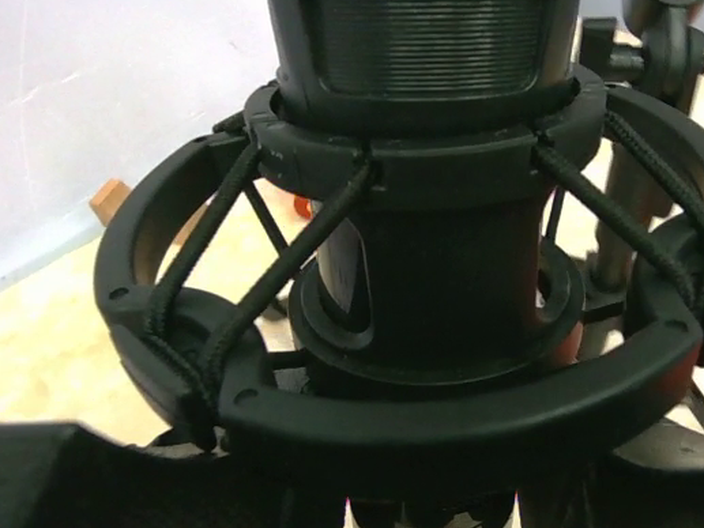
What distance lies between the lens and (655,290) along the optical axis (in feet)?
0.24

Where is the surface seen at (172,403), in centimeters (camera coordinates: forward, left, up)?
(7.6, 2.1, -1.7)

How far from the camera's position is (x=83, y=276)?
0.41 m

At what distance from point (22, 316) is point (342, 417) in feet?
1.25

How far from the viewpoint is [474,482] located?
0.204ft

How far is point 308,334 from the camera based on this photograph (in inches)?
3.83

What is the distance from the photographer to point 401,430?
0.06 m

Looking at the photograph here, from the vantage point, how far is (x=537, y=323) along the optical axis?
8.9 centimetres

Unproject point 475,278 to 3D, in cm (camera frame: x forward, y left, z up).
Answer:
(8.0, -1.7, -0.2)

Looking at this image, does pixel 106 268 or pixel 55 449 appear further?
pixel 106 268

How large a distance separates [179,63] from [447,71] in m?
0.41

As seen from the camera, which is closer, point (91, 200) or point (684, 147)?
point (684, 147)

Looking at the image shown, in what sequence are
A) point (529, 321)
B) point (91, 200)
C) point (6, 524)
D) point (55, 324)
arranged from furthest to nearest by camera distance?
point (91, 200) > point (55, 324) > point (529, 321) > point (6, 524)

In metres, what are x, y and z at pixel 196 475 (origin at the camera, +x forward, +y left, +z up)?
(0.037, 0.009, -0.013)

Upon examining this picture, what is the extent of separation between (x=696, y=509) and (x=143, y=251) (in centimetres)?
8.7

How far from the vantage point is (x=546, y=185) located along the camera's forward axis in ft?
0.24

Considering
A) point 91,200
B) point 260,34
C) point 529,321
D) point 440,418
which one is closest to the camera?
point 440,418

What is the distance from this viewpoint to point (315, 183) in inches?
3.14

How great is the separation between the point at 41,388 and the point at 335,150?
33.4 centimetres

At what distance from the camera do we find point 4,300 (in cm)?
40.3

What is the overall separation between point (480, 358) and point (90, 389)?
0.31 meters

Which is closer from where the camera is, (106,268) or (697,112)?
(106,268)
